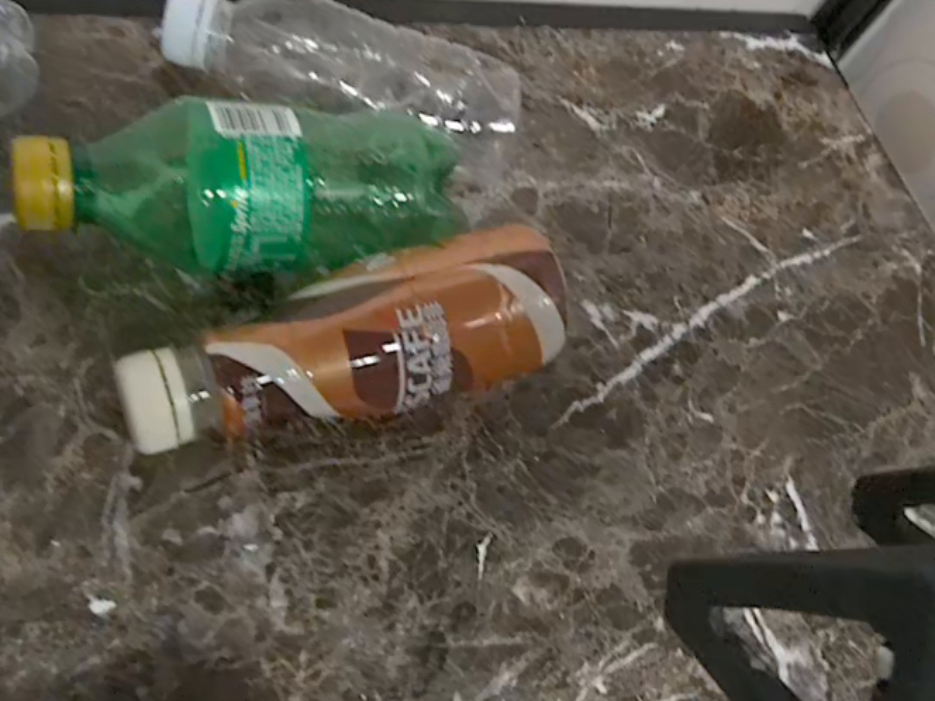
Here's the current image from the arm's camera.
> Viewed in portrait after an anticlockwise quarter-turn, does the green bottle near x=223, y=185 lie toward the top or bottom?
Bottom.
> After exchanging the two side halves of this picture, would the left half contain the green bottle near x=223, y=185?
No.
